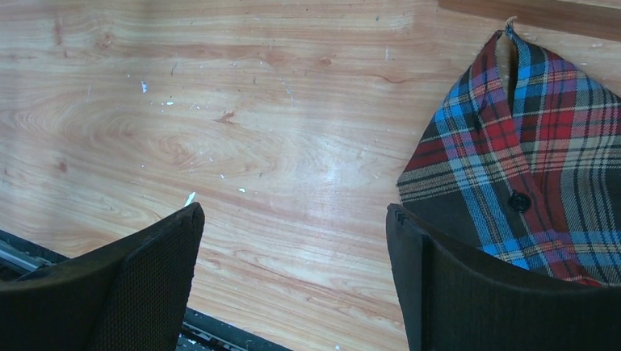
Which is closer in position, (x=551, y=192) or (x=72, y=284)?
(x=72, y=284)

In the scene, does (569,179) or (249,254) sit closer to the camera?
(569,179)

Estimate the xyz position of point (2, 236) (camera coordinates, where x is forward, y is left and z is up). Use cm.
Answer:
(50.8, 45.4, -8.9)

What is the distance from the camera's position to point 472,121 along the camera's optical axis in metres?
0.23

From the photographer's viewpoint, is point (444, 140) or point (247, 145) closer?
point (444, 140)

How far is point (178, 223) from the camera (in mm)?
119

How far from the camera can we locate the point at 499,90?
0.21 m

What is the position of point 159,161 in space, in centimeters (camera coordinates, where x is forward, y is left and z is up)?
(37.2, 16.2, 1.5)

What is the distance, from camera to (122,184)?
0.40 metres

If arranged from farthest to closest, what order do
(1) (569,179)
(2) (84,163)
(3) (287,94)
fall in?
1. (2) (84,163)
2. (3) (287,94)
3. (1) (569,179)

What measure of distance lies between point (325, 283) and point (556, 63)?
23.3 cm

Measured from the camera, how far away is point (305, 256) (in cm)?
31.0

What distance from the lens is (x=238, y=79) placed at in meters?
0.33

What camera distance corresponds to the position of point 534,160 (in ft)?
0.74

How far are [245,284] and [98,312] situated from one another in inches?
10.80

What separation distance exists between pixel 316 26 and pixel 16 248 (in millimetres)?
528

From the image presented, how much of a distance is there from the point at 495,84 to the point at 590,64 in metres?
0.07

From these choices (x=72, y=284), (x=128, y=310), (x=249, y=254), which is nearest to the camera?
(x=72, y=284)

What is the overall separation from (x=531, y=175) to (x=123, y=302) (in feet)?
0.78

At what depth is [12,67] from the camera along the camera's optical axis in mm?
471

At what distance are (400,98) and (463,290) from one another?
0.21 meters

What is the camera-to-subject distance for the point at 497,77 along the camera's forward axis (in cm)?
20.8

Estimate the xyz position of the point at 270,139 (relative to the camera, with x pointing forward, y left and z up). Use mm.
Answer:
(316, 37, 33)
